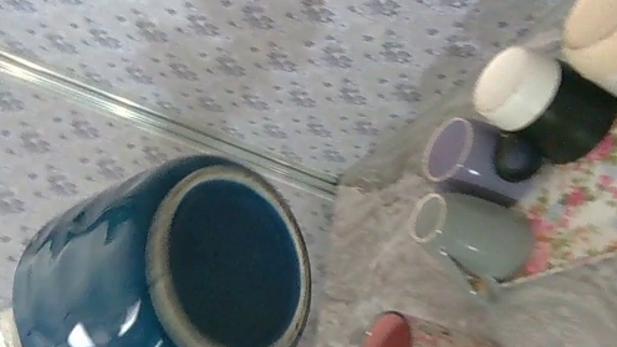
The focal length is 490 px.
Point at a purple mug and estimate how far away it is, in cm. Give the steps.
Position in the image: (467, 159)
Opposite edges: (426, 147), (533, 173)
Span in the image = √((533 - 426)² + (173 - 147)²) = 110 px
True span ≈ 11.6 cm
Distance from the camera = focal length · true span / span in the image = 490 · 11.6 / 110 = 51.7 cm
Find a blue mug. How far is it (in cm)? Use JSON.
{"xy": [166, 287], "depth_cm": 14.6}
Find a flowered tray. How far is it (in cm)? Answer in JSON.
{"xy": [605, 205], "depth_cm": 42.5}
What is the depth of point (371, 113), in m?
0.82
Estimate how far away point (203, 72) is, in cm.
80.3
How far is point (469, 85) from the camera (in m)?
0.68
